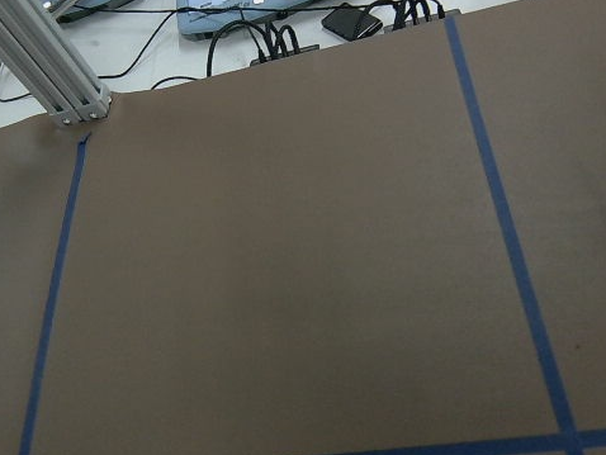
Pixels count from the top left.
Query: How far does the point at x=114, y=70 lie from the point of view of this shot?
Result: 848 millimeters
Query: Is the point at x=520, y=20 more than 200 millimeters from where the picture was taken? Return a boolean.
Result: True
Query: What distance is the point at x=562, y=150 from the camera at?
Result: 473 millimeters
Query: What's farther from the viewpoint: the point at x=136, y=408 or the point at x=548, y=435?
Result: The point at x=136, y=408
Query: How far from the camera would you say the point at x=410, y=408 is?
Result: 404 millimeters
Query: From the viewpoint of this shot, is the point at x=297, y=347 under 200 millimeters away? Return a boolean.
Result: False
